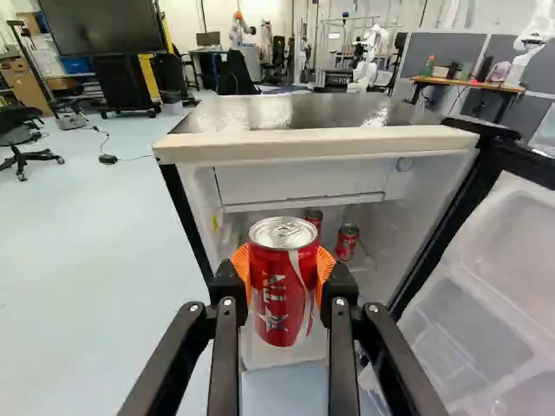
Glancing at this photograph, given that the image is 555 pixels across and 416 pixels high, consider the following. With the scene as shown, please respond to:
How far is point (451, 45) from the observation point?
2.235m

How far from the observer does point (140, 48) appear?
9.157 ft

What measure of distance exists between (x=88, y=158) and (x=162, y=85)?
2.493m

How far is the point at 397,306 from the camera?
1.719ft

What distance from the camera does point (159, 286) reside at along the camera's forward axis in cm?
97.2

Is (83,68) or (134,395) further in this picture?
(83,68)

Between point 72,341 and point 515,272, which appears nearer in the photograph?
point 515,272

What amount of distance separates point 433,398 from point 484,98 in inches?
139.67

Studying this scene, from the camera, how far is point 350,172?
0.391 metres

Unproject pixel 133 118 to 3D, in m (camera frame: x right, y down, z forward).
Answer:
(-2.683, -1.741, 3.589)

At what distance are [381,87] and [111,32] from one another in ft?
11.927

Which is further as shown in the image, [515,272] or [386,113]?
[386,113]

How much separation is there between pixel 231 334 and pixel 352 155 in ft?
0.829

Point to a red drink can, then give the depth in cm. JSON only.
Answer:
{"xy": [278, 304], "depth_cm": 16.2}

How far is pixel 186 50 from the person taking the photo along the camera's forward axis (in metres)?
5.384

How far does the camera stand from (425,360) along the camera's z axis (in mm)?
398

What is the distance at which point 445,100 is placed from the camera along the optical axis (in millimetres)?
2630

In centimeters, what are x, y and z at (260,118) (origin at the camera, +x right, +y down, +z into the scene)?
(-4.2, -16.6, 34.6)
